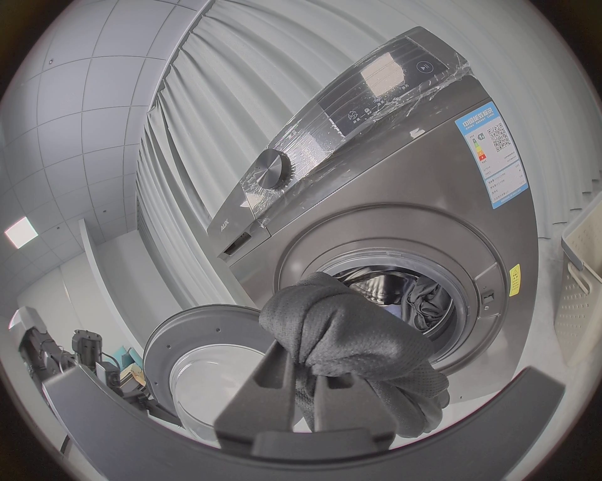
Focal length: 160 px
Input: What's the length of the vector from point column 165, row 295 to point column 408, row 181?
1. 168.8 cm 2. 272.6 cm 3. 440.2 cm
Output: 3
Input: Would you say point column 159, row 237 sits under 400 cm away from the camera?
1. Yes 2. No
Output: 1
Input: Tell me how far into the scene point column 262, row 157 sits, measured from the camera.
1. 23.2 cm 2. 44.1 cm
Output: 1
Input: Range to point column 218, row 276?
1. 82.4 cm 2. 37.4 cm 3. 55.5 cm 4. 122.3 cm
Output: 4
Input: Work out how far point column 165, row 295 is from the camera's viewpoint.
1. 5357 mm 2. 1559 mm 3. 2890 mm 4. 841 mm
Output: 3
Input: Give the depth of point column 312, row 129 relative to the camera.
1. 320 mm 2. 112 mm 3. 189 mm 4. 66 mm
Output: 3
